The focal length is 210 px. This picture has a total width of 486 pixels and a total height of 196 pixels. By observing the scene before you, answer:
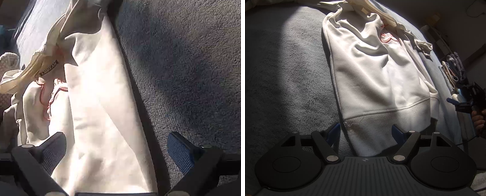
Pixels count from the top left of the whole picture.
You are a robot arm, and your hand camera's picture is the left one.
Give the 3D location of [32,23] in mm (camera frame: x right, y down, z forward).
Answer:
(-359, -301, 782)

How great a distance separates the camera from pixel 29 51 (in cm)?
69.0

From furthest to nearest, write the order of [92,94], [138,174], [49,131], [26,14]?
[26,14] → [49,131] → [92,94] → [138,174]

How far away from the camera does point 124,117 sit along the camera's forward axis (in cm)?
25.3

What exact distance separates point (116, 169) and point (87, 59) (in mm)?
178

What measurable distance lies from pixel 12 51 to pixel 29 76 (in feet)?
2.095

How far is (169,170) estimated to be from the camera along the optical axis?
20.4cm

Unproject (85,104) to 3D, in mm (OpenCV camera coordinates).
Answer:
(-50, 9, 309)

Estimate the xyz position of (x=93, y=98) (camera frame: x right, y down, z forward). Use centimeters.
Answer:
(-4.0, 0.1, 30.7)

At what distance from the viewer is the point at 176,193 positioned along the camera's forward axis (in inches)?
2.40

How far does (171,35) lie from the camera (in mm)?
237

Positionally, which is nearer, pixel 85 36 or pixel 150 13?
pixel 150 13

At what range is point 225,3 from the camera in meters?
0.187

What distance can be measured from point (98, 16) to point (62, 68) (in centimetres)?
13.2

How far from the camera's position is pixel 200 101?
19.4 cm

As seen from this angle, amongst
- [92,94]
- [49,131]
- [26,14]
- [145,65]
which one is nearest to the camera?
[145,65]

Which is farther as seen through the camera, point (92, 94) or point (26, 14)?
point (26, 14)

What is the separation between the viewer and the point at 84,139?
0.929 feet

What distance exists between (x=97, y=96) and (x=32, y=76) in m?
0.237

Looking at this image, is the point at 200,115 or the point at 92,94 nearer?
the point at 200,115

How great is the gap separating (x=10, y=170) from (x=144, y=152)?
162 mm

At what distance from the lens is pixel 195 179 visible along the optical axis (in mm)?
68

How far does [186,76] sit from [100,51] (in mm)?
152
